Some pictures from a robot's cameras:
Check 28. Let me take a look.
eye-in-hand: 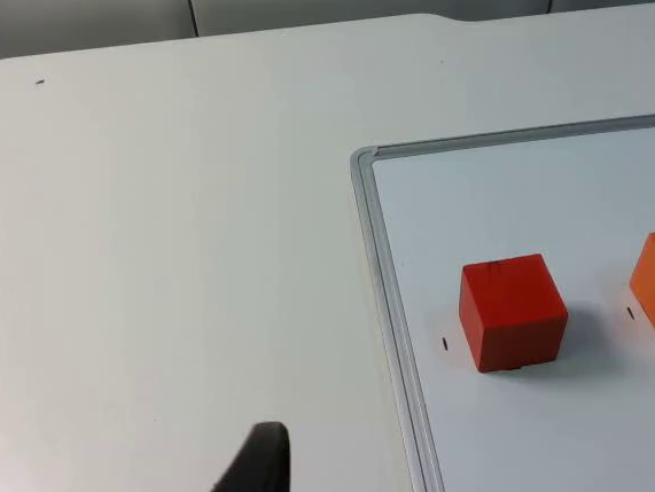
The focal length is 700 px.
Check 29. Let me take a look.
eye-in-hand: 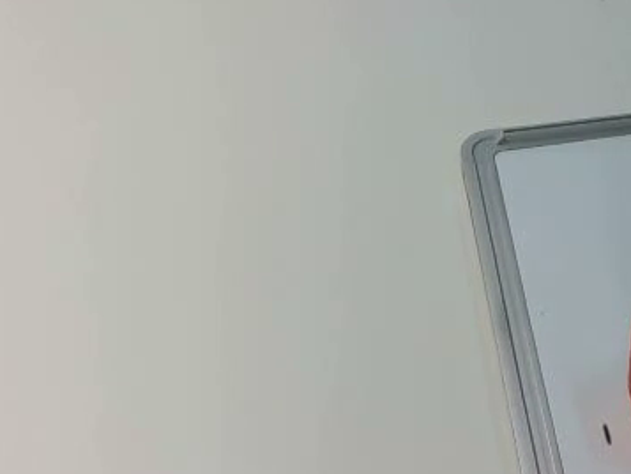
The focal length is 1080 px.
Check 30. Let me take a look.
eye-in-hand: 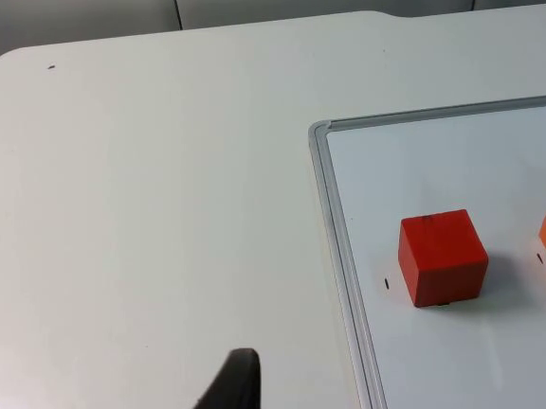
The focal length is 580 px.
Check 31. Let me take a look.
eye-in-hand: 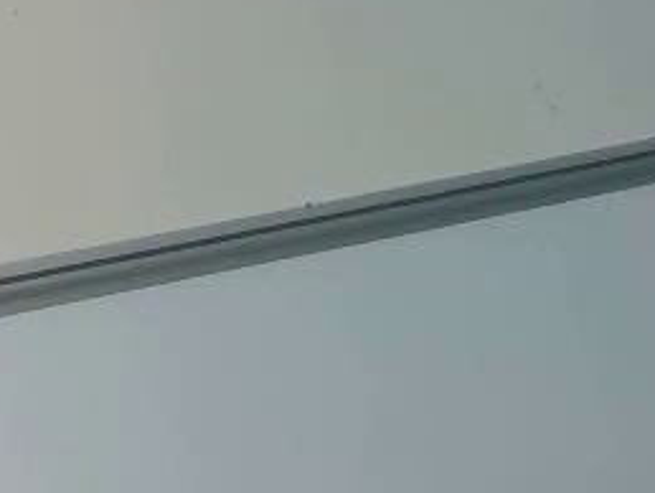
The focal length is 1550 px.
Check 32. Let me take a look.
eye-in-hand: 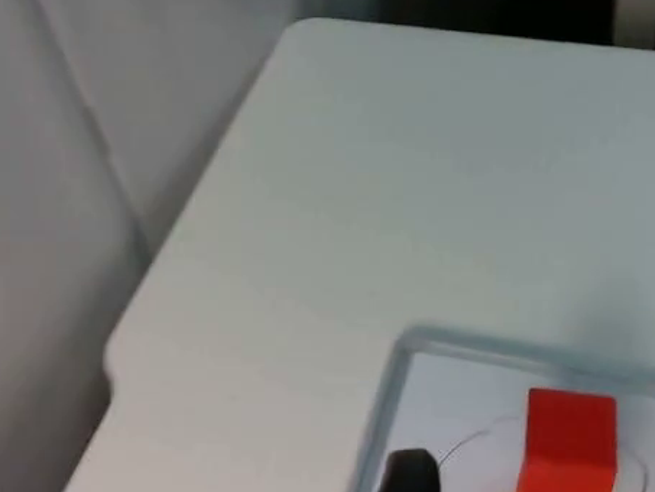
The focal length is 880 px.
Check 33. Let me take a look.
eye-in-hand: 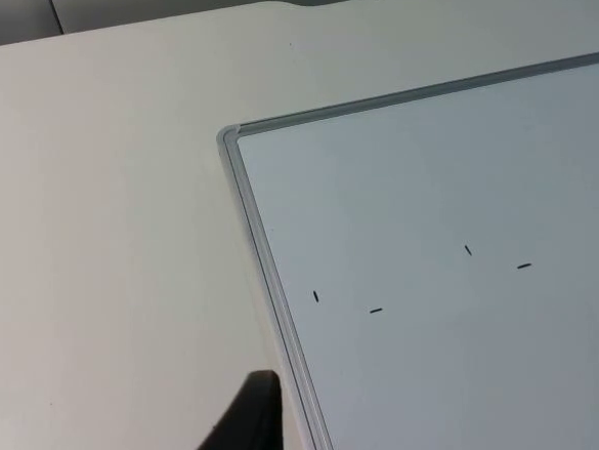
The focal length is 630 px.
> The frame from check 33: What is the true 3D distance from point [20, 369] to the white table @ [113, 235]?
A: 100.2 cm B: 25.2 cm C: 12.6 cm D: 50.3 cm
C
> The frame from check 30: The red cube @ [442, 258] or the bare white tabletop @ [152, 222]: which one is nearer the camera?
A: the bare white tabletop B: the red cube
B
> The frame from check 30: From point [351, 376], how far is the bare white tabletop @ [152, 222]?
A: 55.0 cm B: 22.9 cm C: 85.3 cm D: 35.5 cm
B
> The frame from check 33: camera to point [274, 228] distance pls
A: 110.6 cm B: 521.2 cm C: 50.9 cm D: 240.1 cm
C
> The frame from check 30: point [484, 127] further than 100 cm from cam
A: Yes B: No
B
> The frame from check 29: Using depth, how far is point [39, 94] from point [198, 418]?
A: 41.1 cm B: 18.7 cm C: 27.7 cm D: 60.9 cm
C
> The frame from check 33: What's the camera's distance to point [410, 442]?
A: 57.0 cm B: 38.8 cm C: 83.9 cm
B
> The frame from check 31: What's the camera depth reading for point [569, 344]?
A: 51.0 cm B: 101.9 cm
A
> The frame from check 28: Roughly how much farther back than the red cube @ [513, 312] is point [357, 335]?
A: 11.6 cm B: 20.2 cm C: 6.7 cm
C
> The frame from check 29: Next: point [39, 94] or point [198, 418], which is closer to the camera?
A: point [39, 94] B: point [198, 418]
B
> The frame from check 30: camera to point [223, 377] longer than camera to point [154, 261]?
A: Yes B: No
B
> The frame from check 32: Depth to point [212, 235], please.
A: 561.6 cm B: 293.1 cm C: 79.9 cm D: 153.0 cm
C
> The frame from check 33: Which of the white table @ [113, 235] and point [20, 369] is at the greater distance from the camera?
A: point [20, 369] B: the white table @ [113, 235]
B
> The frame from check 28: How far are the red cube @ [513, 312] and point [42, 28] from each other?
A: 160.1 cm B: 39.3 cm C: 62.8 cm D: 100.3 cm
C
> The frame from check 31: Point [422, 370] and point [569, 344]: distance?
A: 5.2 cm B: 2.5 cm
A
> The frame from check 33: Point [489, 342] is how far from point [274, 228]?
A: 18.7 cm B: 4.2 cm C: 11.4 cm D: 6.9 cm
A
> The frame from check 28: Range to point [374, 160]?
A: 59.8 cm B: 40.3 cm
A
